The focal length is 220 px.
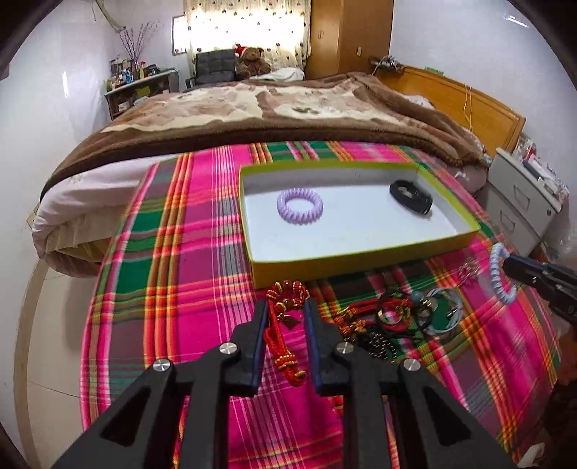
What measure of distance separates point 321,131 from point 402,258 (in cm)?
41.9

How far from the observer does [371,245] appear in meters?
0.21

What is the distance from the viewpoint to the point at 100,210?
382 mm

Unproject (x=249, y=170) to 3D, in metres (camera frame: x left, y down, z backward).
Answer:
(0.043, -0.093, -0.252)

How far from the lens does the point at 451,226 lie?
24.6cm

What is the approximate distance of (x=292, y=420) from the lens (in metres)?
0.11

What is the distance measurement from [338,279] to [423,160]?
0.39 metres

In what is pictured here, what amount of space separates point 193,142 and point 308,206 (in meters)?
0.36

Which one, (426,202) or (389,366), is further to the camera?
(426,202)

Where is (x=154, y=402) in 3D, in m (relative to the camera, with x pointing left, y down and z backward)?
(0.037, 0.044, -0.043)

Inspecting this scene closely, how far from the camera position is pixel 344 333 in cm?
14.8

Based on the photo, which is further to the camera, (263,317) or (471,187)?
(471,187)

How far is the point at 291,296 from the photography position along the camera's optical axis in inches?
4.97

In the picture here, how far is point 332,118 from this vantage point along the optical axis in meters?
0.68

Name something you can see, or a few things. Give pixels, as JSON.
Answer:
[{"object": "red cord", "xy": [276, 341]}]

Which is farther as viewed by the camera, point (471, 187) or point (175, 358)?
point (471, 187)

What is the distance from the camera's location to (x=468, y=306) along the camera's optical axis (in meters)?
0.17

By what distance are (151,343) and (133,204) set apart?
0.20 m
